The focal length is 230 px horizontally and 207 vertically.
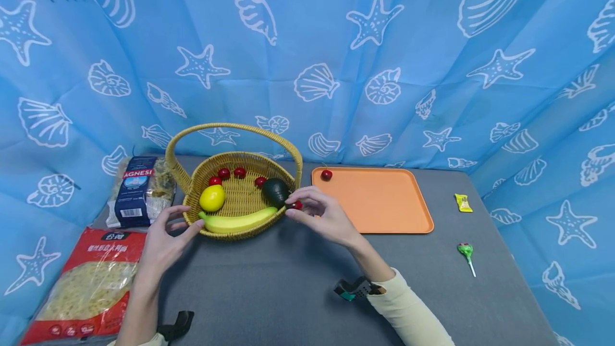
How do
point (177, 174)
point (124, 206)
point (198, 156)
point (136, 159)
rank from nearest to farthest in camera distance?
point (177, 174), point (124, 206), point (136, 159), point (198, 156)

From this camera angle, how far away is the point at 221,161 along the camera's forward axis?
0.612 meters

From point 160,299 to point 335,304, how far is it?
13.74 inches

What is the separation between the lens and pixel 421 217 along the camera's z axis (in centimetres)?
58.6

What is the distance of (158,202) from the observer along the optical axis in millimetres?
543

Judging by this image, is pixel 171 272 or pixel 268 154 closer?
pixel 171 272

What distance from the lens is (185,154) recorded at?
2.283 feet

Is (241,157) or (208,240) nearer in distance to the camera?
(208,240)

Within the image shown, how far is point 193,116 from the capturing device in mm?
562

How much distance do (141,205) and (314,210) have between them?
40.0 centimetres

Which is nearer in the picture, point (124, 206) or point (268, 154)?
point (124, 206)

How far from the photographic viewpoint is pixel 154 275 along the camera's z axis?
1.227 feet

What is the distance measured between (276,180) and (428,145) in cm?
43.2

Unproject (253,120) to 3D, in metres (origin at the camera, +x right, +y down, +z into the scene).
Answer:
(-0.125, -0.142, 0.570)

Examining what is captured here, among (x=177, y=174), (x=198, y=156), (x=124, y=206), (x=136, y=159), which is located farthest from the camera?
(x=198, y=156)

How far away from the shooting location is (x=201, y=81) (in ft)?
1.519

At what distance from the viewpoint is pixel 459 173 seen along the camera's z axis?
708 millimetres

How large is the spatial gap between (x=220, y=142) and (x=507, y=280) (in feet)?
2.562

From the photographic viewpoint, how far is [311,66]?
454mm

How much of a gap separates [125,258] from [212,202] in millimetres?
198

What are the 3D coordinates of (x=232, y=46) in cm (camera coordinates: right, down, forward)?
(-13.1, -25.6, 41.9)

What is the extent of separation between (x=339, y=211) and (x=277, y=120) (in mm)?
305

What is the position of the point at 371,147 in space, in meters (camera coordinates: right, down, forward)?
(0.189, -0.076, 0.635)
